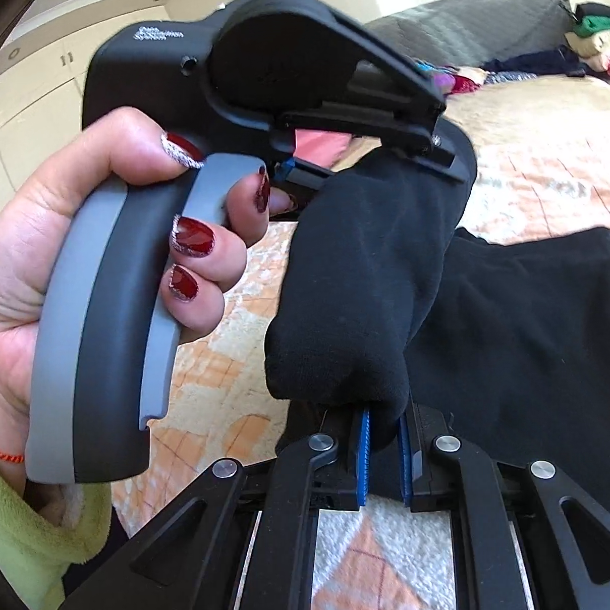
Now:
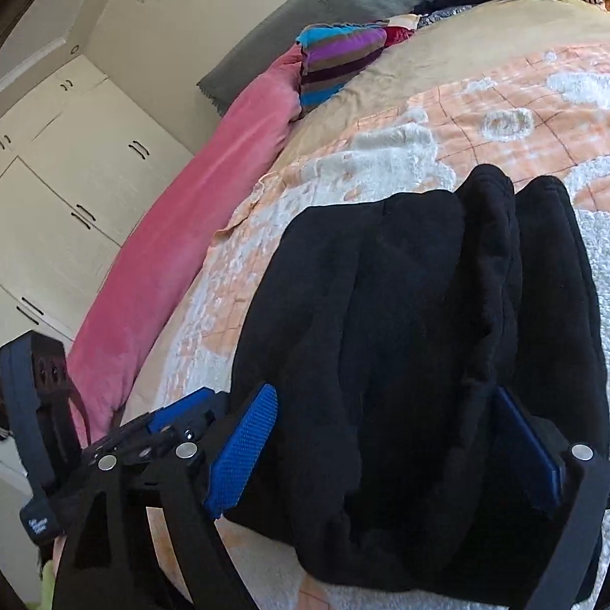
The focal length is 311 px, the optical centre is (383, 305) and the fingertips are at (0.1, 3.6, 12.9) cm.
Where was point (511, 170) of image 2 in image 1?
[571, 224]
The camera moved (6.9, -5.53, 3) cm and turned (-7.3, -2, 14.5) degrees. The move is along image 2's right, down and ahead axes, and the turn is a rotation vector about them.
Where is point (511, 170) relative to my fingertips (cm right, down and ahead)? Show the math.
In image 1: (571, 224)
Lens distortion: too large to triangulate
Depth ≈ 22.4 cm
Right of the camera ≈ 10.6 cm
Down from the camera ≈ -11.2 cm
Offset = (right, down, depth) − fingertips = (10.6, -11.2, 22.4) − (0.1, 3.6, 12.9) = (10.5, -14.8, 9.5) cm
If I closed now, would that point be between the fingertips? no
